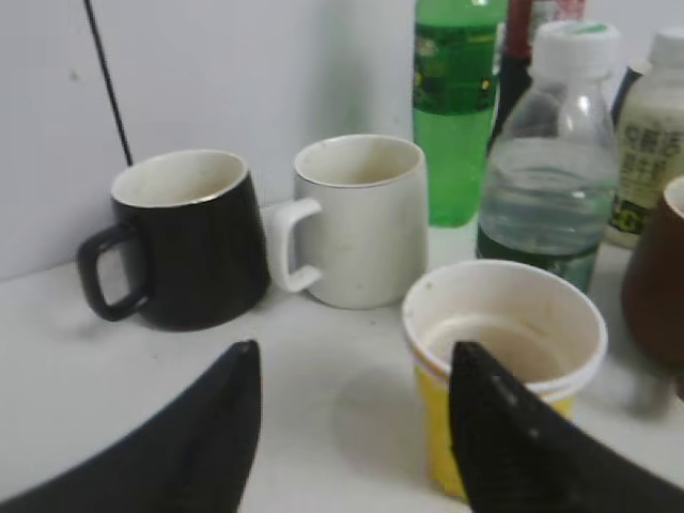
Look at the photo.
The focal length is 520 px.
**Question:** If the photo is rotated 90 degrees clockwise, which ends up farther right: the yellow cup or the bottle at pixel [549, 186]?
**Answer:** The bottle.

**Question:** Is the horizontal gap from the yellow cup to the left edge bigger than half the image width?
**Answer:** Yes.

